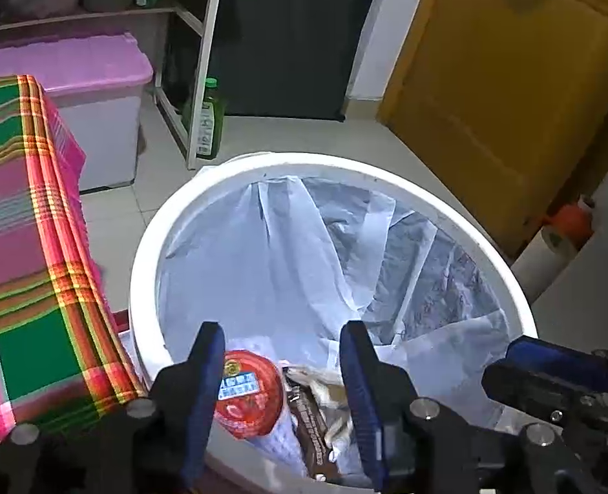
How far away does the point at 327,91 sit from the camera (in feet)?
4.560

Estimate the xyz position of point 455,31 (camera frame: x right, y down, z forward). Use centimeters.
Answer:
(54.2, -74.1, 116.7)

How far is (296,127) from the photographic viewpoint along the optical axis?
4.494ft

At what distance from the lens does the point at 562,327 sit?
0.610 metres

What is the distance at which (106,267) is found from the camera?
76.7 centimetres

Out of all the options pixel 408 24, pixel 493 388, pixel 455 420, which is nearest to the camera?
pixel 455 420

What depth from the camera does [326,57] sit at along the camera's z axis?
4.210 feet

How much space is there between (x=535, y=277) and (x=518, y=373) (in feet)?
2.932

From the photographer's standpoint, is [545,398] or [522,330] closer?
[545,398]

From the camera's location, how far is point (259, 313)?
314mm

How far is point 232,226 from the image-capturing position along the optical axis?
26.6cm

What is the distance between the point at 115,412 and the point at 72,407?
3.25 inches

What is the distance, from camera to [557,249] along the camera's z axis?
2.762ft

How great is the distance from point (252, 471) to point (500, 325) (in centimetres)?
19.1

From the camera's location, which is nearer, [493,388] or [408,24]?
[493,388]

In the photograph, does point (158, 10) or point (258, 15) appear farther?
point (258, 15)

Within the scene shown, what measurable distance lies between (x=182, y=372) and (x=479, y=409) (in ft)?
0.665

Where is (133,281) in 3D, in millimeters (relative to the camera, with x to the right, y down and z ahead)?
(-79, 17, 174)

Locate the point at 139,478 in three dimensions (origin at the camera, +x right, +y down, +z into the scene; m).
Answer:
(-0.030, 0.044, 0.060)

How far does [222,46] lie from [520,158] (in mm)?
986

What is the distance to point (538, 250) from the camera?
0.867 metres

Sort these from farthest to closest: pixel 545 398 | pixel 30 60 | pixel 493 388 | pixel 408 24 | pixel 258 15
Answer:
1. pixel 408 24
2. pixel 258 15
3. pixel 30 60
4. pixel 493 388
5. pixel 545 398

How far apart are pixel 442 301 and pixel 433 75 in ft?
4.136
